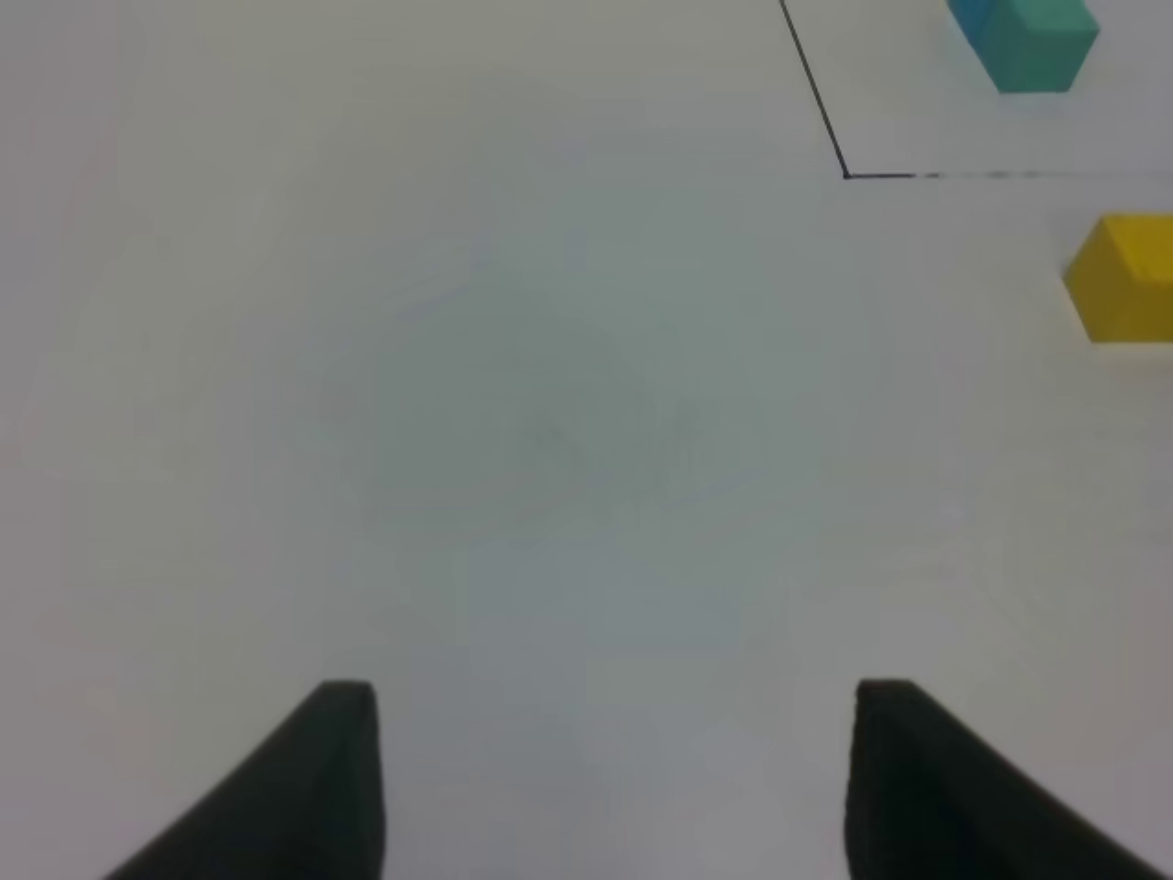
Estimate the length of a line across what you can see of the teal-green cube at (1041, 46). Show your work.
Real size ≈ 5.8 cm
Opposite edges: (977, 46), (1089, 46)
Apparent size = 1089 - 977 = 112 px
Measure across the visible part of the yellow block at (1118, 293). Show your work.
Real size ≈ 5.4 cm
Opposite edges: (1118, 215), (1118, 341)
Apparent size = 341 - 215 = 126 px
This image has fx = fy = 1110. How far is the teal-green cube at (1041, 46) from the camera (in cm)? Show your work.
Distance from the camera = focal length × real size / apparent size = 1110 × 5.8 / 112 = 57.5 cm
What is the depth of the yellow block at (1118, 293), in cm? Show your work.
Distance from the camera = focal length × real size / apparent size = 1110 × 5.4 / 126 = 47.6 cm
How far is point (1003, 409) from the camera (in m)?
0.457
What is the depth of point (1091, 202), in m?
0.541
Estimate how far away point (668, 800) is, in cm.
34.8
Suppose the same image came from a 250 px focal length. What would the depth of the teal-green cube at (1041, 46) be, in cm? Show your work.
Distance from the camera = focal length × real size / apparent size = 250 × 5.8 / 112 = 12.9 cm
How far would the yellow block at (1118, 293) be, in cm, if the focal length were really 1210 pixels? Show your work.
Distance from the camera = focal length × real size / apparent size = 1210 × 5.4 / 126 = 51.9 cm
